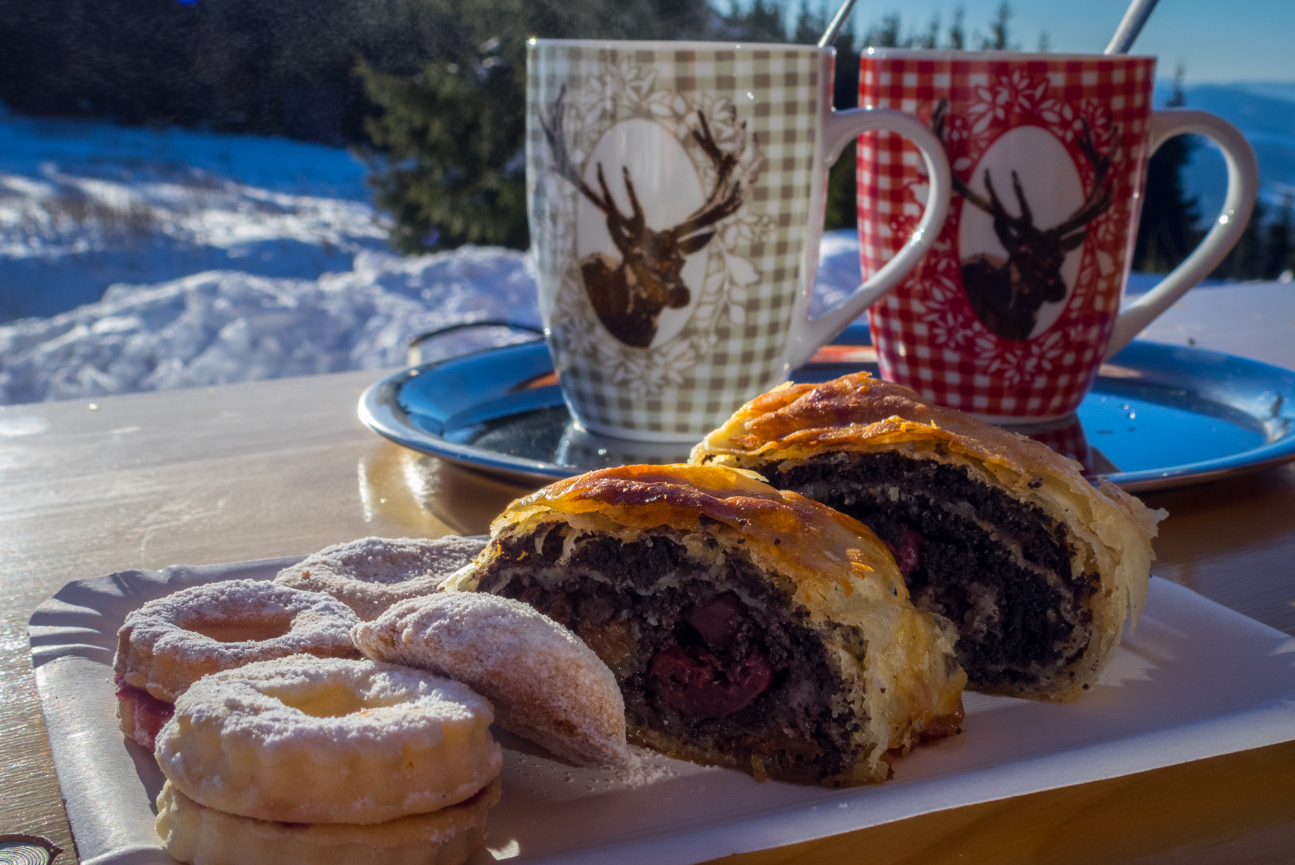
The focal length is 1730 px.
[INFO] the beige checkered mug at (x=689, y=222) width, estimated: 0.103 meters
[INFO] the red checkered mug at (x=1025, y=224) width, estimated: 0.099 meters
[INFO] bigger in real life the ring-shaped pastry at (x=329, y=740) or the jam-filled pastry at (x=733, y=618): The jam-filled pastry
